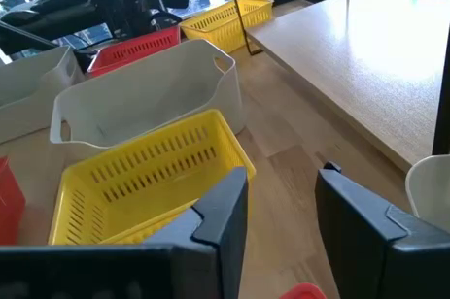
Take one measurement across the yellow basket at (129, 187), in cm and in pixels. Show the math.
Physical size ≈ 15.5 cm
Edges: (52, 226), (240, 146)
Apparent size = √((240 - 52)² + (226 - 146)²) = 204 px
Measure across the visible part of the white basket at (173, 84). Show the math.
Physical size ≈ 19.9 cm
Edges: (52, 114), (237, 82)
Apparent size = √((237 - 52)² + (114 - 82)²) = 188 px
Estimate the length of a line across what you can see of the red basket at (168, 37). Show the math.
Physical size ≈ 16.4 cm
Edges: (90, 66), (179, 30)
Apparent size = √((179 - 90)² + (66 - 30)²) = 96 px
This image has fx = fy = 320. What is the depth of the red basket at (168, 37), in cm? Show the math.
Distance from the camera = focal length · physical size / apparent size = 320 · 16.4 / 96 = 54.7 cm
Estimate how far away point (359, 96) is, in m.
0.300
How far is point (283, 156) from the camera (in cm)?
31.7
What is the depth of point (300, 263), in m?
0.223
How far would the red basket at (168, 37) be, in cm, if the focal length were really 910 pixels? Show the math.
Distance from the camera = focal length · physical size / apparent size = 910 · 16.4 / 96 = 155.5 cm
